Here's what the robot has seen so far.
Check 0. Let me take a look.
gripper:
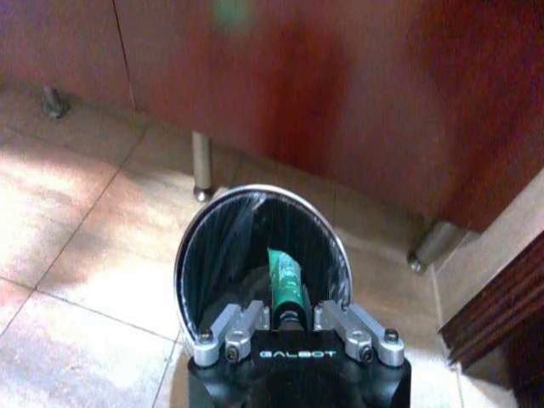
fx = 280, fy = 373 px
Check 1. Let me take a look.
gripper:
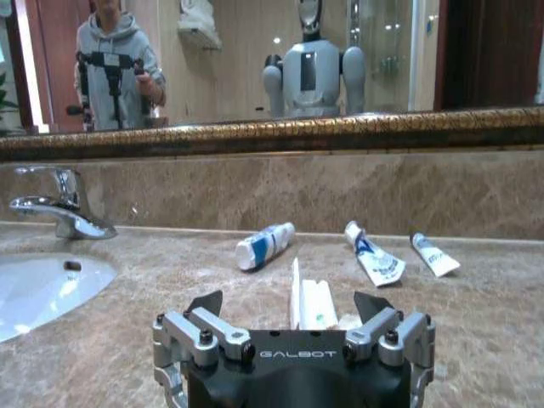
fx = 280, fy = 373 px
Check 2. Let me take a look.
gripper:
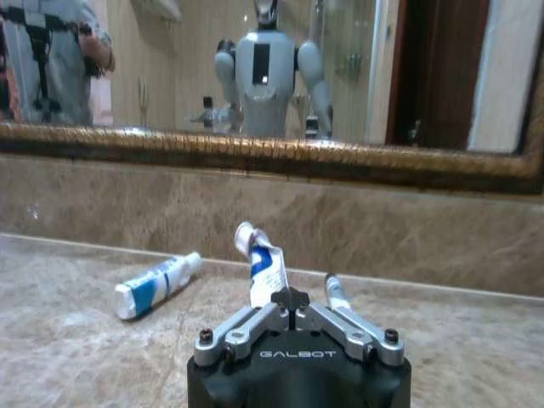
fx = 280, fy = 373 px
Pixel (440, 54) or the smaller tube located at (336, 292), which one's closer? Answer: The smaller tube located at (336, 292)
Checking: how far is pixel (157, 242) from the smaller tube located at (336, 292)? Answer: 346mm
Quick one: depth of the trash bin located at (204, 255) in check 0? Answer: 425mm
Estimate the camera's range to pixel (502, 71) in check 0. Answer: 416mm
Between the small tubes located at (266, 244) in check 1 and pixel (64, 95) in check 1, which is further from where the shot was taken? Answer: Pixel (64, 95) in check 1
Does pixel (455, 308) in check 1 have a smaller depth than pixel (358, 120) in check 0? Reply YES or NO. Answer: YES
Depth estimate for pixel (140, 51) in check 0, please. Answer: 516mm
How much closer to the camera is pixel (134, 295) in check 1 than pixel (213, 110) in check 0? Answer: 169mm
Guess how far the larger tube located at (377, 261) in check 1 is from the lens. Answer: 425mm
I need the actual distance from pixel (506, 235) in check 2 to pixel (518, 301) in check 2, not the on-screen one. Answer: 84mm
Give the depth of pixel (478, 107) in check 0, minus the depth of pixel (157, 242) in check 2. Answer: -85mm
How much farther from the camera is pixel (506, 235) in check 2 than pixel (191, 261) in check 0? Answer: 70mm
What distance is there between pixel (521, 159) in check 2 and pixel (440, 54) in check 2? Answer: 1008mm
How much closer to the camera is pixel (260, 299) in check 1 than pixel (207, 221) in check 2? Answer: 156mm
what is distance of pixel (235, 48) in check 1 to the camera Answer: 2949mm
